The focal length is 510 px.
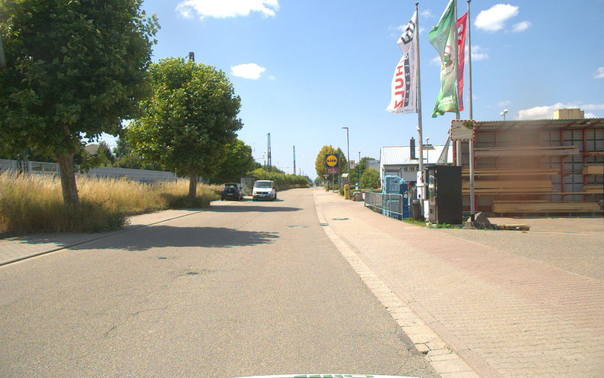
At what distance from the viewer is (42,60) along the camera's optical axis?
14445 millimetres

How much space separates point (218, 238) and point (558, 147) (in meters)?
26.4

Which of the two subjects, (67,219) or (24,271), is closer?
(24,271)

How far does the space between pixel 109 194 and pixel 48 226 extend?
8878 mm

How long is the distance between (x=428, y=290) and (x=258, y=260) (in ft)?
14.5

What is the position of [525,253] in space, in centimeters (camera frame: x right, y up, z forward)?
(442, -130, 1027)

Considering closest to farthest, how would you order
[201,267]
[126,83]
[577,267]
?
[577,267], [201,267], [126,83]

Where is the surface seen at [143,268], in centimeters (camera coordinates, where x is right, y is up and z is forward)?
(-309, -149, 959)

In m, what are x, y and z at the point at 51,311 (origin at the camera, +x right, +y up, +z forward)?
(-3.15, -1.47, 6.24)

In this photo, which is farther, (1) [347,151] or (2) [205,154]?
(1) [347,151]

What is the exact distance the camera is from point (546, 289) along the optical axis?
7071mm

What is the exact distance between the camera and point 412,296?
7027mm

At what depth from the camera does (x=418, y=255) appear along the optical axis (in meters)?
10.7

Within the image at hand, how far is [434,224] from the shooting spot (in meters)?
17.0

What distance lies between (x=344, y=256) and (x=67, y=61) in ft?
30.9

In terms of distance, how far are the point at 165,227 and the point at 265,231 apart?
12.8ft

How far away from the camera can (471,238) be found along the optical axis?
13.4 metres

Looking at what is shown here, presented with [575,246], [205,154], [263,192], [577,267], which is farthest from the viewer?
[263,192]

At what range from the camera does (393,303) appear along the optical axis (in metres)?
6.80

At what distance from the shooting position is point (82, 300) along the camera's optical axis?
683cm

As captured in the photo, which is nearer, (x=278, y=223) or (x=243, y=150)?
(x=278, y=223)

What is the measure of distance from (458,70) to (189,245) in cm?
1257

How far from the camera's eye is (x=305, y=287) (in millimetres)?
7875
